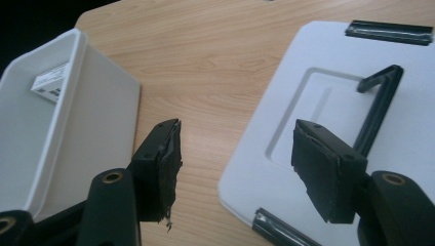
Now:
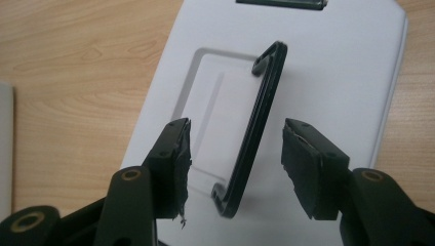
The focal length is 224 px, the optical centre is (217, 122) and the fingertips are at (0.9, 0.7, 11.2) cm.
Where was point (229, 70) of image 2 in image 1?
[336, 86]
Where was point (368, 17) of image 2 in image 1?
out of view
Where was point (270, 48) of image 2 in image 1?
[384, 70]
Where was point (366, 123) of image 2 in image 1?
out of view
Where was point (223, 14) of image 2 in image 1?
[334, 43]
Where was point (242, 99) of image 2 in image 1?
[347, 110]
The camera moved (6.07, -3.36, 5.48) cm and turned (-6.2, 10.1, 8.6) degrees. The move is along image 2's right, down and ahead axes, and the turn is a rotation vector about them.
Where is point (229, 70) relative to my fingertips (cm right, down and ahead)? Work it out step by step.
Same point in image 1: (336, 86)
Lens distortion: small
Corrected for the turn = (336, 86) rotated by (6.2, -10.1, -8.6) degrees = (284, 50)
Parallax in x = 284 - 229 = 55 px
Pixels from centre = 284 - 217 = 67 px
Depth = (focal length · move right - pixels from centre · move ahead) / parallax = (224 · 6.07 - 67 · 5.48) / 55 = (1359.68 - 367.16) / 55 = 992.52 / 55 = 18.0 cm
Right of the camera = (x - centre x) · depth / focal length = (229 - 217) · 18.0 / 224 = 1.0 cm
Down from the camera = (y - centre y) · depth / focal length = (70 - 122) · 18.0 / 224 = -4.2 cm
Offset = (right, down, depth) - fingertips = (1.0, -4.2, 18.0) - (0.9, 0.7, 11.2) = (0.1, -4.9, 6.8) cm
Between the fingers? no
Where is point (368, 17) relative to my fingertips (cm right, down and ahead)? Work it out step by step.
Same point in image 1: out of view, so can't triangulate
Depth by eye ≈ 15.2 cm
Right of the camera ≈ 10.4 cm
Down from the camera ≈ -7.2 cm
Offset = (right, down, depth) - fingertips = (10.4, -7.2, 15.2) - (0.9, 0.7, 11.2) = (9.5, -7.9, 4.0) cm
Between the fingers? no
